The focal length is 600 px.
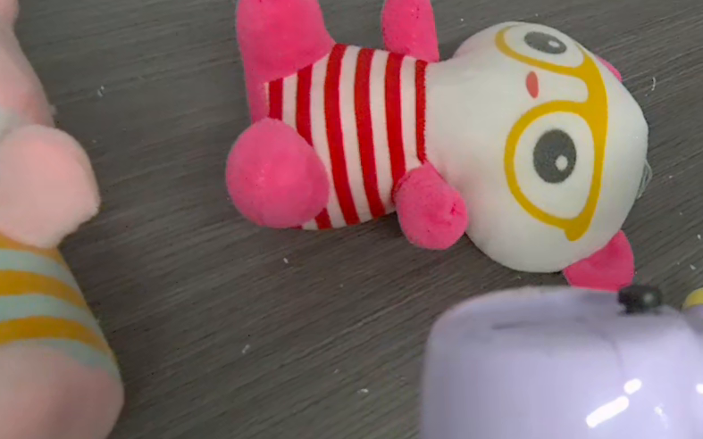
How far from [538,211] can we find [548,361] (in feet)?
0.671

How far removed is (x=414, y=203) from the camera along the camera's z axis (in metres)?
0.264

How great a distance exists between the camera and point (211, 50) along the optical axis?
37.2 cm

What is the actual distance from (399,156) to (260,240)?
0.084m

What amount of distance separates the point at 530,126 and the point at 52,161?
17.1 cm

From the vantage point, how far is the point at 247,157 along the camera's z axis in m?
0.254

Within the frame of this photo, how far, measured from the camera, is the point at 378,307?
0.299m

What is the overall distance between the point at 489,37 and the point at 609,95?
65 mm

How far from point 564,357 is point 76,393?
0.201 metres

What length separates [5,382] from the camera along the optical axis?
212 mm

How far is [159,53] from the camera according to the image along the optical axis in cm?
36.9

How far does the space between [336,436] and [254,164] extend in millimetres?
113

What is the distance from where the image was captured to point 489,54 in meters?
0.273

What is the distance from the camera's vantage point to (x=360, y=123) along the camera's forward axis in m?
0.272

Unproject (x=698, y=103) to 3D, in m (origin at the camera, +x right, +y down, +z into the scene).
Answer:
(0.235, -0.077, 0.367)

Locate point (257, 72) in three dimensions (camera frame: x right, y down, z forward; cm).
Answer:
(-3.6, -6.0, 29.1)

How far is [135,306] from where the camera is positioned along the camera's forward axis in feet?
0.986

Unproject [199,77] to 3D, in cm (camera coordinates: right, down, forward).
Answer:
(-7.3, -7.0, 36.2)
